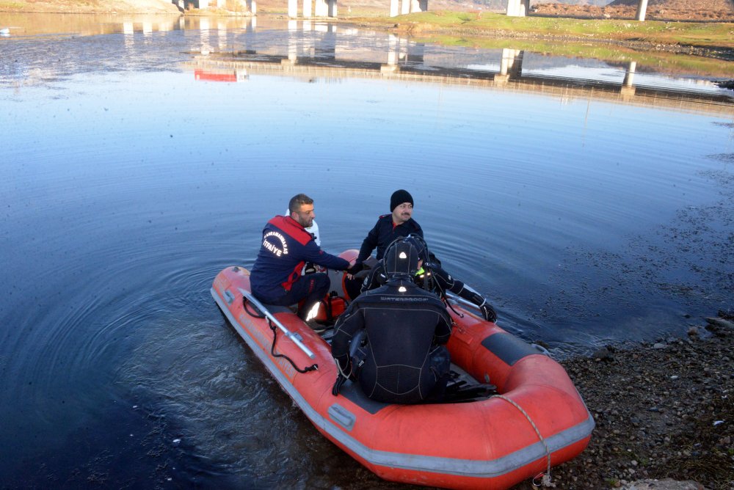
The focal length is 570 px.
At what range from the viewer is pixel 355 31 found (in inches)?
2356

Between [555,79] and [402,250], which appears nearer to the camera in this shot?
[402,250]

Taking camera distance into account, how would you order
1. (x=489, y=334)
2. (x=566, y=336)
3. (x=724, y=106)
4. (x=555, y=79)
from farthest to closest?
(x=555, y=79)
(x=724, y=106)
(x=566, y=336)
(x=489, y=334)

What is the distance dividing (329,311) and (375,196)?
14.9 feet

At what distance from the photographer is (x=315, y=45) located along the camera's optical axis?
129 feet

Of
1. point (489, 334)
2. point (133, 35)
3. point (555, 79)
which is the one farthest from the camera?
point (133, 35)

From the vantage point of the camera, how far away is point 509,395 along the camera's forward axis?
15.0ft

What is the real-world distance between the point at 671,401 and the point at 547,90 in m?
19.6

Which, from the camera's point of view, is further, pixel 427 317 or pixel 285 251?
pixel 285 251

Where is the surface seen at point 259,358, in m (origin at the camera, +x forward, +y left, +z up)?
(6.14, 1.16, -1.22)

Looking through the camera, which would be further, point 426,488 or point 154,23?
point 154,23

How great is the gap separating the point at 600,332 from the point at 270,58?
26.4 metres

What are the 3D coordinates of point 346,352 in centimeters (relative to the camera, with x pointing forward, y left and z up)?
(455, 17, -86)

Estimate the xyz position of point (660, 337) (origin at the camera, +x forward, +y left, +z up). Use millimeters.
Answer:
(6660, -3421, -1083)

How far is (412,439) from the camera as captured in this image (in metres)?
4.31

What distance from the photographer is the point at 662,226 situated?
33.0 feet

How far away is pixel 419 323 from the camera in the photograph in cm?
419

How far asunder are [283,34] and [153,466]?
48.4m

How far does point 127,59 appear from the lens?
2731 centimetres

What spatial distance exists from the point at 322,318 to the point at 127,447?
2530 millimetres

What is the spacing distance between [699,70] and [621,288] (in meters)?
30.5

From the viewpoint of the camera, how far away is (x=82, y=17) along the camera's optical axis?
56875 millimetres

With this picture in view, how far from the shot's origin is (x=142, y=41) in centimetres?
3581
